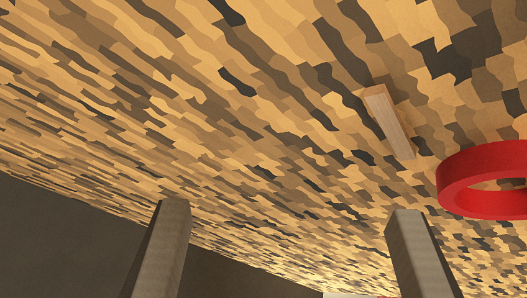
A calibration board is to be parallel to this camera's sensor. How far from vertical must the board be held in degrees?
29°

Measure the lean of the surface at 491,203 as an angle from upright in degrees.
0°

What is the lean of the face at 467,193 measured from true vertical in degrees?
0°

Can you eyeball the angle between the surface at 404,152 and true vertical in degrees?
90°

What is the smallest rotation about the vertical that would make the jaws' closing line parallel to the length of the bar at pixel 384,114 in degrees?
55°

